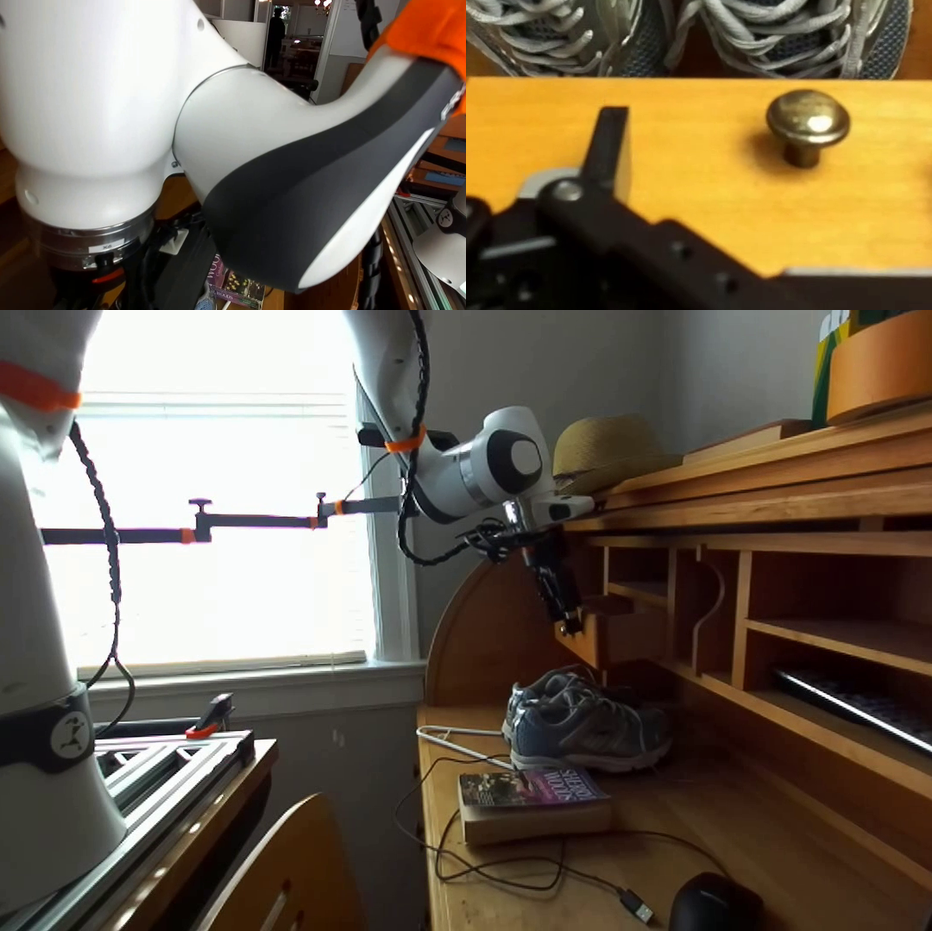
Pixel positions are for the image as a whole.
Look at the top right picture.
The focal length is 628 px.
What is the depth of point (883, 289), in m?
0.09
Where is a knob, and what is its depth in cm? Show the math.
Location: (808, 119)
Opposite edges: (779, 96), (827, 147)
Span in pixels = √((827 - 779)² + (147 - 96)²) = 70 px
Real span ≈ 1.9 cm
Depth = focal length × real span / span in pixels = 628 × 1.9 / 70 = 17.0 cm
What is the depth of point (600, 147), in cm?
13.4
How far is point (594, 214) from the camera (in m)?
0.11
